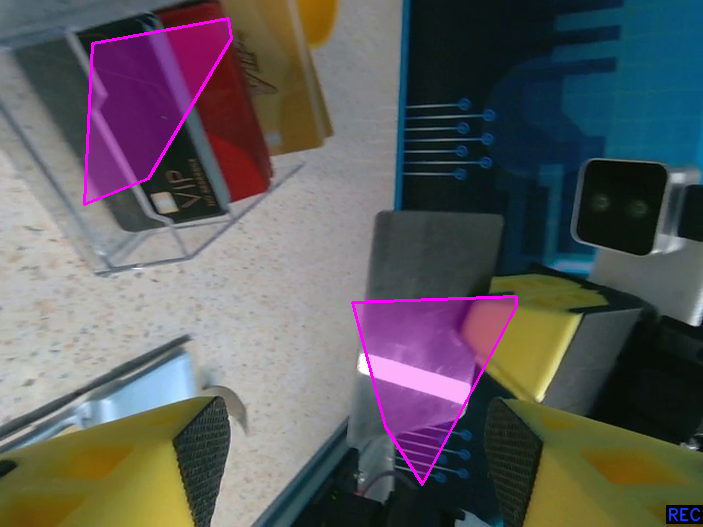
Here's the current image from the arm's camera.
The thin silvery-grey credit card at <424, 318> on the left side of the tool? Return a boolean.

False

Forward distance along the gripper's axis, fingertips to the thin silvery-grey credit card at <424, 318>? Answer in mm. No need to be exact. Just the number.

60

